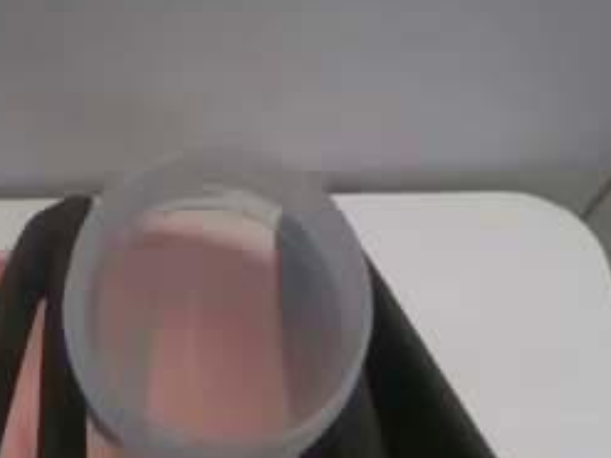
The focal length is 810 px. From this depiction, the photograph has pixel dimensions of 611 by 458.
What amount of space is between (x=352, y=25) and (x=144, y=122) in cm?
7.4

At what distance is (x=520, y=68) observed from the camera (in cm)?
27.5

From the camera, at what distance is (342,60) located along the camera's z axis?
26.0 cm

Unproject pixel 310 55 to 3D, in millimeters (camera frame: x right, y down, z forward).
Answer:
(0, -53, 255)

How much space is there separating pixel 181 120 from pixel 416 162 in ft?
0.295

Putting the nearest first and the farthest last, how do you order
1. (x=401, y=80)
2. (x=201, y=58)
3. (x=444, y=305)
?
(x=201, y=58) < (x=401, y=80) < (x=444, y=305)

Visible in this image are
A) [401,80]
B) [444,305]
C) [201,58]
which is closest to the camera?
[201,58]

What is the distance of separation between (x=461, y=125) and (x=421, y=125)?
0.014m

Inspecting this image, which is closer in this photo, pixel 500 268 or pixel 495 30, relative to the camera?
pixel 495 30

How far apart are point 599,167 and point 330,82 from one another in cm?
11.9

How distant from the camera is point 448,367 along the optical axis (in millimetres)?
282

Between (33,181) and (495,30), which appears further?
(33,181)

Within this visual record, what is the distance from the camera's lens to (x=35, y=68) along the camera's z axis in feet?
0.788

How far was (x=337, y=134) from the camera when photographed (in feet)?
0.953

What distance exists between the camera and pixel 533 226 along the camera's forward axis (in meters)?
0.320

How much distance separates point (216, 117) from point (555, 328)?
135mm

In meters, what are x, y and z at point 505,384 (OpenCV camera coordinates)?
(0.063, 0.051, 0.281)

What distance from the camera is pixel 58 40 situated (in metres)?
0.232

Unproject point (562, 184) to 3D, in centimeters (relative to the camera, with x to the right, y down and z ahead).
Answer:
(9.4, -1.6, 33.5)

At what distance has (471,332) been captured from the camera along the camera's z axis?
290 mm

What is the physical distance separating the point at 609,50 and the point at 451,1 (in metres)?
0.059

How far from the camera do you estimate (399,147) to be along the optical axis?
30.1 cm
